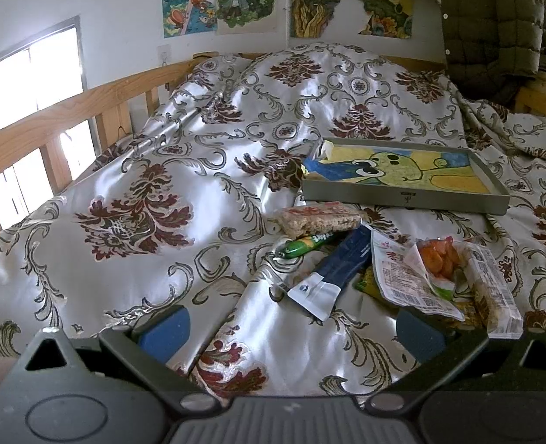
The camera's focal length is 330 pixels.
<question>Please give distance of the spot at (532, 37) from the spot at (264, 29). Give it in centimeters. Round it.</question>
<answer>It comes to 102 centimeters.</answer>
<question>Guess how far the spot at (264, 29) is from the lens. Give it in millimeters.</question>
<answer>Somewhere near 1194 millimeters.</answer>
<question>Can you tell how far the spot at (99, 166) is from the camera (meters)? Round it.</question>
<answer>Roughly 0.55 meters.</answer>
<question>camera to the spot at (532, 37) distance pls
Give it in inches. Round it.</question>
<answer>The spot at (532, 37) sits about 23 inches away.</answer>
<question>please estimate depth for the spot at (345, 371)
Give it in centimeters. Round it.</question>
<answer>24 centimeters or so.</answer>
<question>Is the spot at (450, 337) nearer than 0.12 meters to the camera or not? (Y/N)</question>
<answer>Y</answer>
